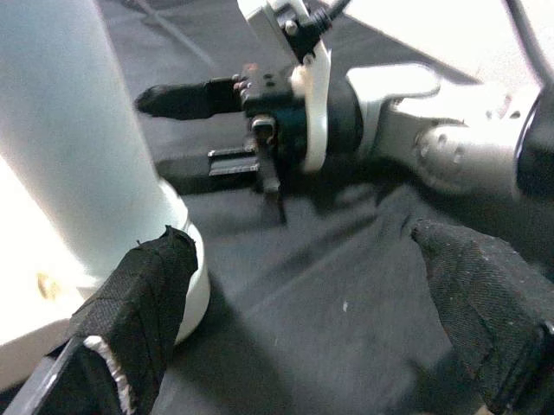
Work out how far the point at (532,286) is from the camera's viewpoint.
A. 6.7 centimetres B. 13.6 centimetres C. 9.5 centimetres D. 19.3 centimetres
A.
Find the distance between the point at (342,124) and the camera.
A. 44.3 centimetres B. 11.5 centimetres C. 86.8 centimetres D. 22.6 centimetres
D.
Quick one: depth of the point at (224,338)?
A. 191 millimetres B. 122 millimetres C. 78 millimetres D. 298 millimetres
A.
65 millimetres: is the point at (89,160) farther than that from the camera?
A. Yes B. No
A.
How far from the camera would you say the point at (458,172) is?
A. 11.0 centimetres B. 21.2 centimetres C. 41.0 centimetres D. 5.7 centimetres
B.
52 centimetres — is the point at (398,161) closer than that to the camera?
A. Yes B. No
A.
